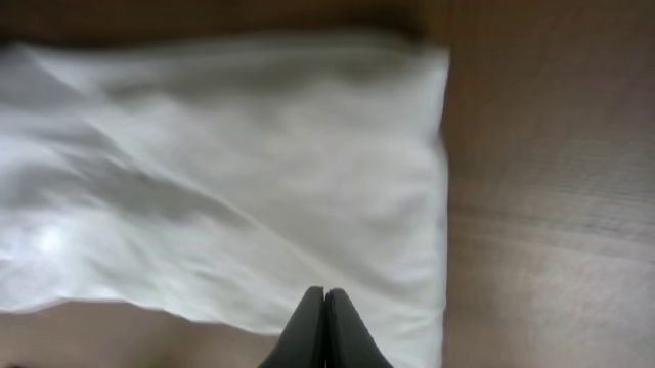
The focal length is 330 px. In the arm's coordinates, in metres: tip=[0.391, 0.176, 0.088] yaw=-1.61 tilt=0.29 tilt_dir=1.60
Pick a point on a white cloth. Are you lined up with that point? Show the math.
White cloth: pixel (223, 167)
Where the gripper would land: (376, 172)
Gap right in the picture ≈ -0.095 m
Gap up in the picture ≈ -0.010 m
Picture right, in the arm's axes = (cos(yaw), sin(yaw)) = (cos(-1.61), sin(-1.61)) = (-0.039, -0.999)
Picture up, in the arm's axes = (-sin(yaw), cos(yaw)) = (0.999, -0.039)
Move = gap right × picture right + gap up × picture up = -0.095 × (-0.039, -0.999) + (-0.010) × (0.999, -0.039) = (-0.006, 0.095) m
Goal = tip + move = (0.391, 0.176) + (-0.006, 0.095) = (0.385, 0.271) m
Distance to move = √((-0.006)² + 0.095²) = 0.095 m
Lined up (within 0.02 m)? 0.095 ≥ 0.02, so no
